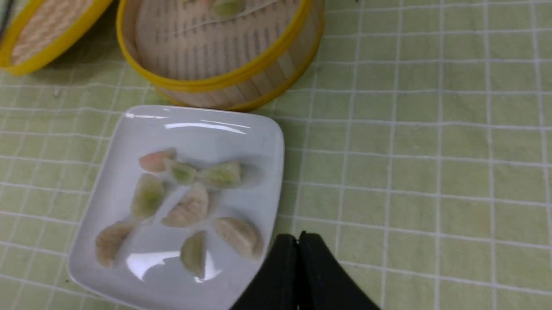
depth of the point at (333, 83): 469 mm
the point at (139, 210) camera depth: 457 mm
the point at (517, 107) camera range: 397 mm
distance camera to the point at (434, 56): 446 mm
